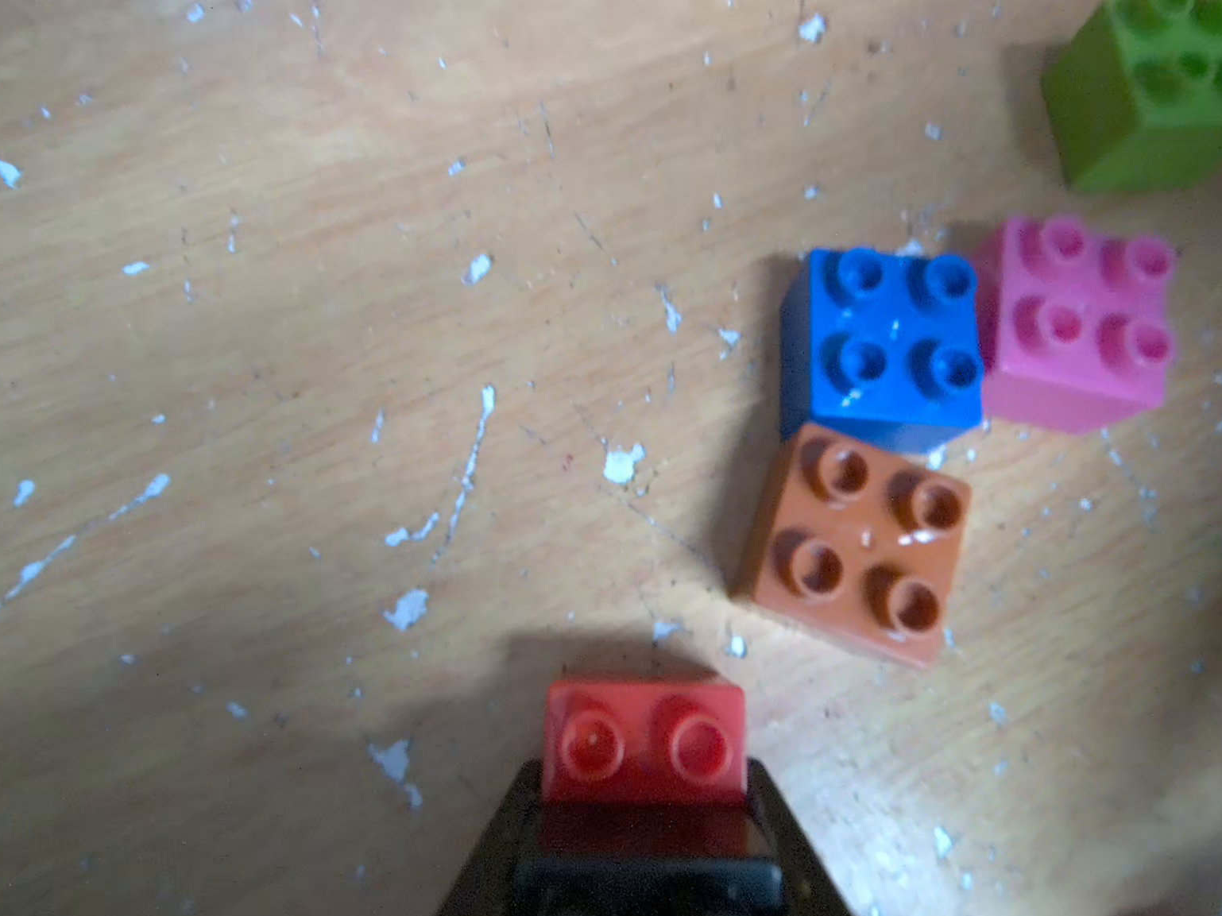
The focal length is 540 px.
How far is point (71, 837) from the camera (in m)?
0.093
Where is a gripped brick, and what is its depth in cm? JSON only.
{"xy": [643, 736], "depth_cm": 8.3}
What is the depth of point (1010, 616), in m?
0.108
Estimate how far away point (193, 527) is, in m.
0.104
